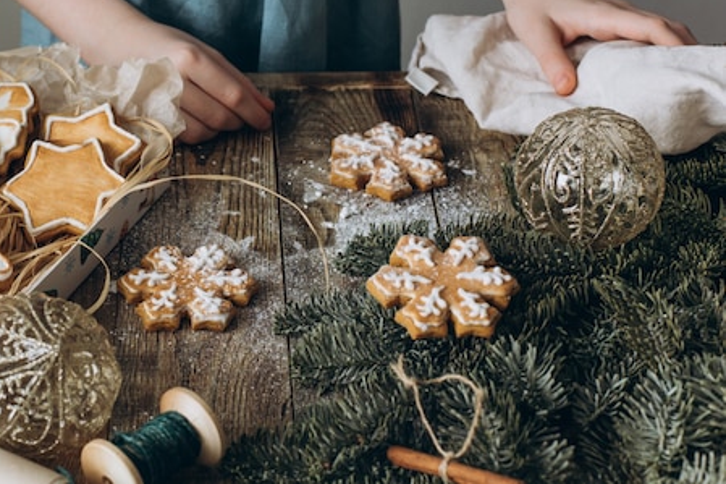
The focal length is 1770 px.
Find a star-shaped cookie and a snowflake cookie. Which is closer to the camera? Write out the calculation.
Star-shaped cookie: at (62, 188), depth ≈ 96.4 cm
Snowflake cookie: at (443, 287), depth ≈ 86.5 cm
Compare the depths: 86.5 < 96.4
Closer to the camera: snowflake cookie
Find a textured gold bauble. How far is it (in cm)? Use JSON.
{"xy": [34, 376], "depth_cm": 80.3}
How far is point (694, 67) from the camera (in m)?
1.011
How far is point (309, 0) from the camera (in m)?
1.200
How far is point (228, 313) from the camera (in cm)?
89.0
